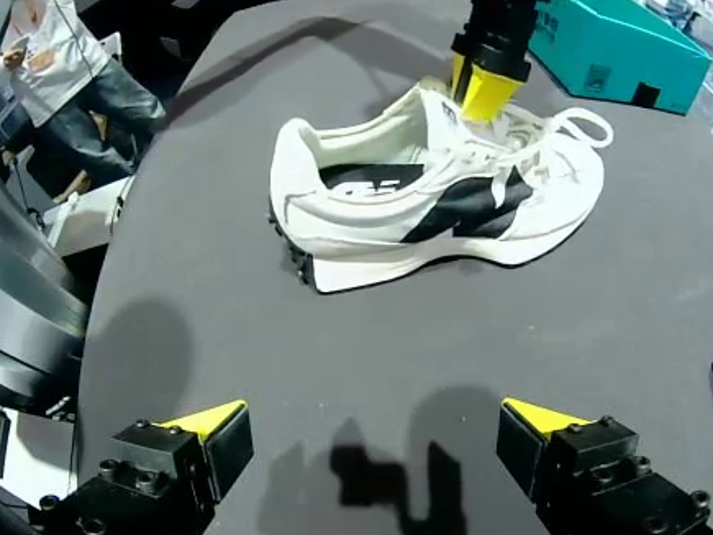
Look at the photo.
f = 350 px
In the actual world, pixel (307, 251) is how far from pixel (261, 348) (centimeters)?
8.3
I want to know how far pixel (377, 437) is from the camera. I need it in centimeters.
21.4
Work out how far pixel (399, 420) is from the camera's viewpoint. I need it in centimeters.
21.8
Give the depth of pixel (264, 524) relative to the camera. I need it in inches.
7.4
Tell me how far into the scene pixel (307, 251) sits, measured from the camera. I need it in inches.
10.0
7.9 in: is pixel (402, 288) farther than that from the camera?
Yes.
